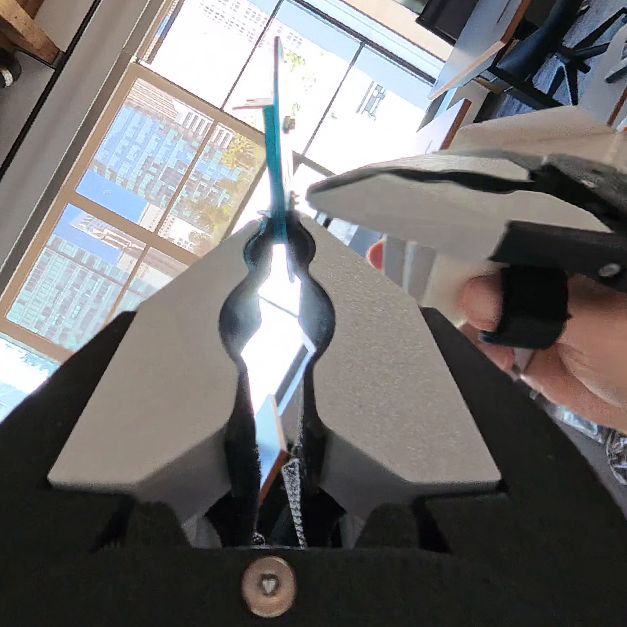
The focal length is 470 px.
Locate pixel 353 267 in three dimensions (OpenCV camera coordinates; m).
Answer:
(0.009, -0.011, 0.108)

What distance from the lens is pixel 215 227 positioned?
389.6cm

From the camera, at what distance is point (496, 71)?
2071mm

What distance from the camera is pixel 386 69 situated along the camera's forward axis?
3963 mm

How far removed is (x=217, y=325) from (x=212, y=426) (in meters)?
0.024

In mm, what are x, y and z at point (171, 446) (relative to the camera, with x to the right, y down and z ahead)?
(-21, 19, 70)

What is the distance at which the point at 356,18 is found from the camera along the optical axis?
3.606 meters

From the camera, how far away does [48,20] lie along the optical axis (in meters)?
3.162

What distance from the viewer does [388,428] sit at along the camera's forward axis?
0.245 ft

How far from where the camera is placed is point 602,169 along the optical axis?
0.692 ft

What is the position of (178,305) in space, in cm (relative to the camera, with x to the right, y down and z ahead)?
(-2.9, -0.2, 9.5)

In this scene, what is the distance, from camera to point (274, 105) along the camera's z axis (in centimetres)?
11.6

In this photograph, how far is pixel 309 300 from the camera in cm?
10.8
